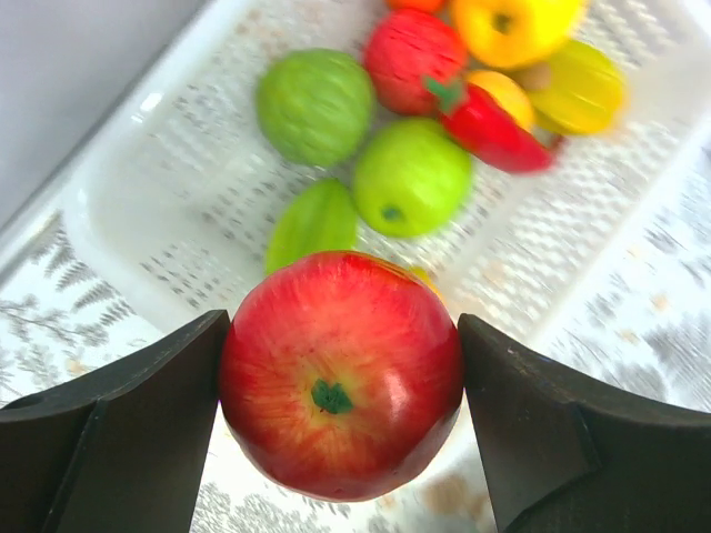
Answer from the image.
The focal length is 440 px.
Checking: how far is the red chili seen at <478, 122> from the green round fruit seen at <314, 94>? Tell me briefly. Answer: 9.6 cm
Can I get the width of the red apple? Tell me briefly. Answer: Close to 6.7 cm.
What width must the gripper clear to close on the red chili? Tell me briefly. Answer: My estimate is 2.9 cm.
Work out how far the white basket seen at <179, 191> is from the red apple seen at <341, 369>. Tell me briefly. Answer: My estimate is 24.0 cm.
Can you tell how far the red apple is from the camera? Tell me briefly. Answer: I'd estimate 10.7 cm.
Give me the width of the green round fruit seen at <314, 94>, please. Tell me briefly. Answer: It measures about 7.2 cm.
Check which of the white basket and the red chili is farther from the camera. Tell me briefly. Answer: The white basket, it's more distant.
